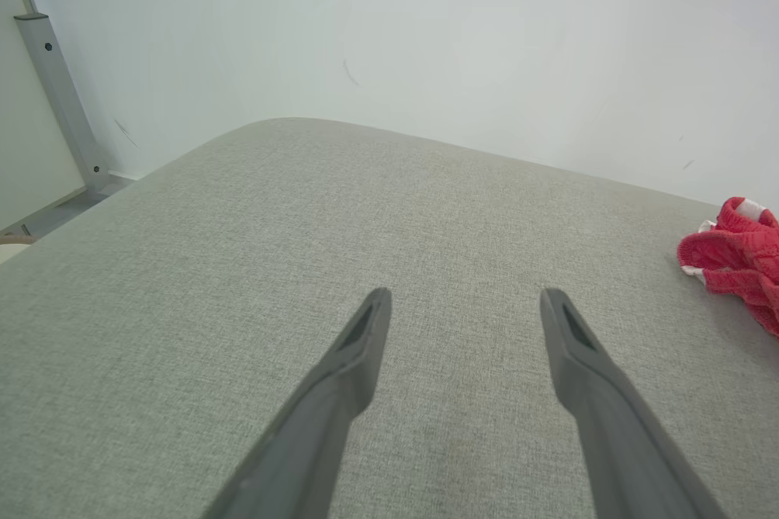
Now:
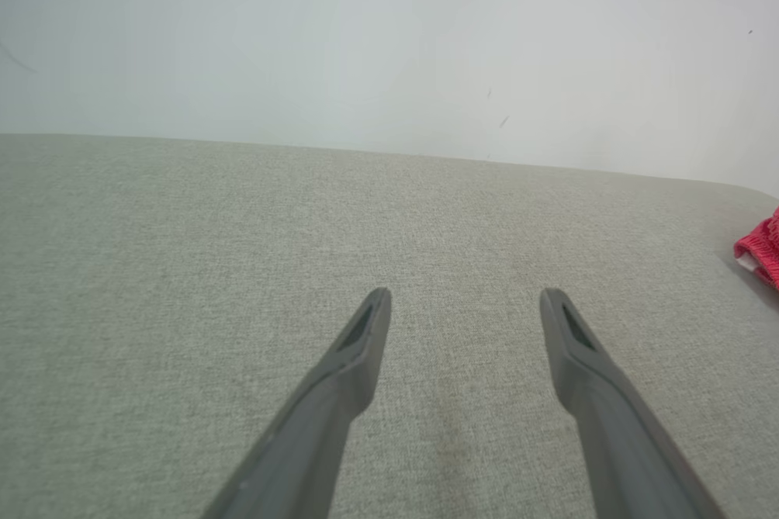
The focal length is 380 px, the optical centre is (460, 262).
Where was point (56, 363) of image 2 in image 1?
[442, 252]
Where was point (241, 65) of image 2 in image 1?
[490, 92]
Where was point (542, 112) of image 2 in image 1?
[736, 156]
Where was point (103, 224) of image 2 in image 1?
[440, 187]
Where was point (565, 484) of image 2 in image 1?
[739, 403]
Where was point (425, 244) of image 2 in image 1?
[639, 240]
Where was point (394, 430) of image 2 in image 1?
[628, 336]
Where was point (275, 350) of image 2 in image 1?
[553, 276]
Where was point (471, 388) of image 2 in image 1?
[676, 331]
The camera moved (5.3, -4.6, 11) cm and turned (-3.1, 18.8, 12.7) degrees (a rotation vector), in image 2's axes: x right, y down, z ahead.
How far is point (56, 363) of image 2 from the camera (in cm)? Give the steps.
Same point in image 1: (442, 252)
Lens distortion: too large to triangulate
Depth ≈ 13.4 cm
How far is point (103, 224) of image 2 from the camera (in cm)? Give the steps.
Same point in image 1: (440, 187)
Lens distortion: too large to triangulate
Depth ≈ 19.7 cm
